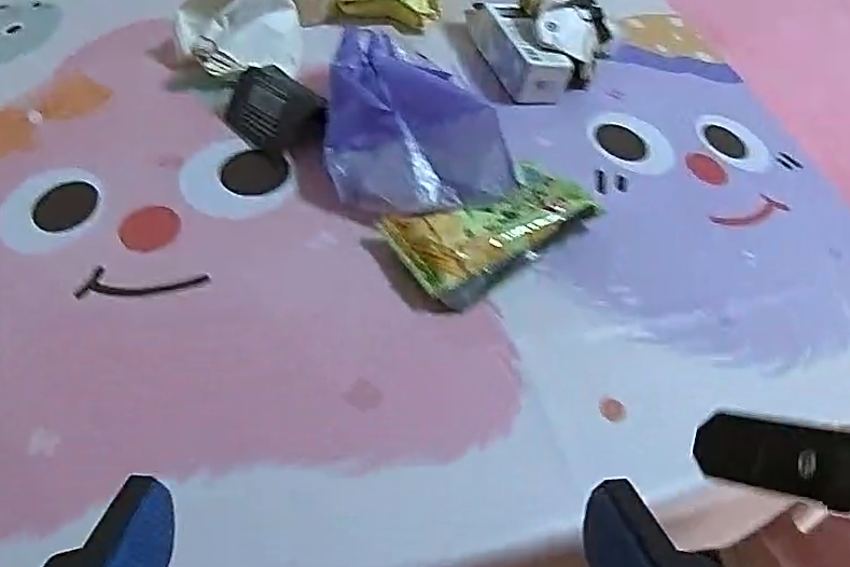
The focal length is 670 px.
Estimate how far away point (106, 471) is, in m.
0.256
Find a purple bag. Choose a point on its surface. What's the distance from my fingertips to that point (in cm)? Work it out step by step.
Where the fingertips would meet: pixel (371, 490), depth ≈ 13.1 cm
Purple bag: pixel (412, 144), depth ≈ 34.1 cm
Forward = object depth - fingertip depth = 34.1 - 13.1 = 21.0 cm
Right of the fingertips ≈ 2.1 cm
Down from the fingertips ≈ -12.5 cm
Distance = √(forward² + right² + down²) = √(21.0² + 2.1² + (-12.5)²) = 24.5 cm
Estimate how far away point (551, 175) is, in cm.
38.8
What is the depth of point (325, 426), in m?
0.278
